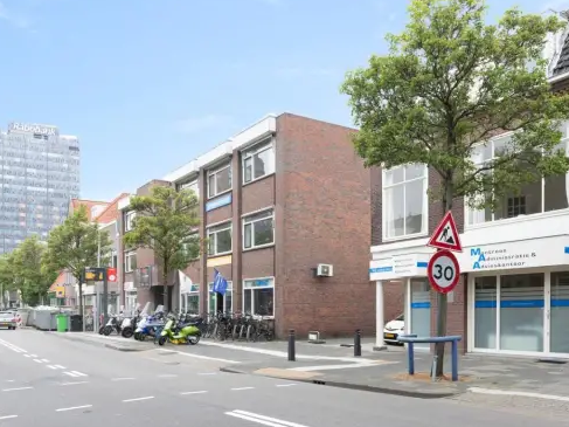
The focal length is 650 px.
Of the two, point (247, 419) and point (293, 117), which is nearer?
point (247, 419)

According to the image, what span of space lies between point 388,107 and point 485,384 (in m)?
6.06

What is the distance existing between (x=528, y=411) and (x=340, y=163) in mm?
20700

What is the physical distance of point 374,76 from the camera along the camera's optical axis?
14176mm

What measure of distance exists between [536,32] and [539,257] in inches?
230

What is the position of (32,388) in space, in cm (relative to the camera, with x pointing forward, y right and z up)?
(1303, -510, -354)

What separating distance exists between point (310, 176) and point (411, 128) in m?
15.3

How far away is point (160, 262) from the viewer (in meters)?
39.7

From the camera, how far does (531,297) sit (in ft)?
58.2

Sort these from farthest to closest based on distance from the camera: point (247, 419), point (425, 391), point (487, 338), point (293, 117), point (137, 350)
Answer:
point (293, 117), point (137, 350), point (487, 338), point (425, 391), point (247, 419)

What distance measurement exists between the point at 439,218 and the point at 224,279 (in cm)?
1314

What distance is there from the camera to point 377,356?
773 inches

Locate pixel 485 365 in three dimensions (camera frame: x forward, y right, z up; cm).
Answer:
(1628, 494, -373)

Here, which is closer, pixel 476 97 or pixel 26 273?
pixel 476 97

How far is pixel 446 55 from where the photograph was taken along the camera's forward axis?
524 inches

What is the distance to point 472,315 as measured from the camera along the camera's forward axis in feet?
63.9

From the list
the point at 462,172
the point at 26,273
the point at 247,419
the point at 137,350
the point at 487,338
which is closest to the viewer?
the point at 247,419

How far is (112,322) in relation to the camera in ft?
114

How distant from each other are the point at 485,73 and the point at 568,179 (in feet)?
15.6

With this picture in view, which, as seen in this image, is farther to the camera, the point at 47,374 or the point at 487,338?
the point at 487,338

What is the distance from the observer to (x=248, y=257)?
102 ft

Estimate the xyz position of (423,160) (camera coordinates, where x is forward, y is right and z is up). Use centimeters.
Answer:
(1381, 293, 111)

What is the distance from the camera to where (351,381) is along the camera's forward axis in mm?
13536
